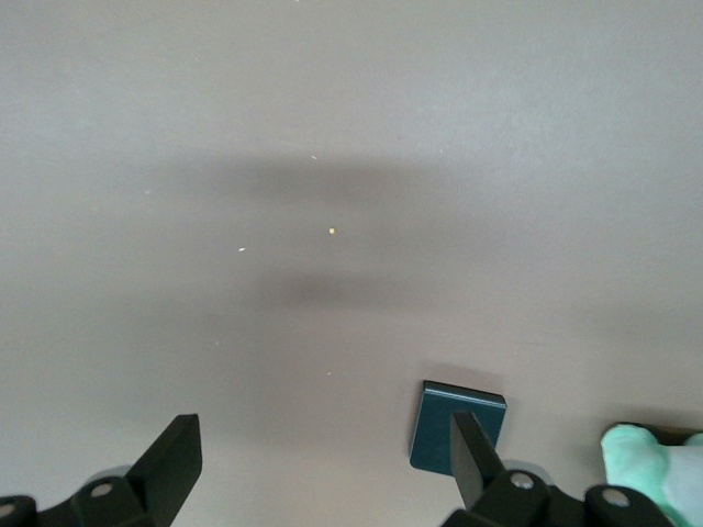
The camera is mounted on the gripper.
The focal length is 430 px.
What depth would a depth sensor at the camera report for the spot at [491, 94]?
30.8 centimetres
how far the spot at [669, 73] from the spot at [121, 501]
37.6 centimetres
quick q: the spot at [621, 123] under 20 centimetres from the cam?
No
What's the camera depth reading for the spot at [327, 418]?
40.3 centimetres
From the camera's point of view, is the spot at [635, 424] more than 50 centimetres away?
No
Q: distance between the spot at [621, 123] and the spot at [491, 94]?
9.3 centimetres
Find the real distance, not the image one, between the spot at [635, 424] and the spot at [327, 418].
26.6 centimetres
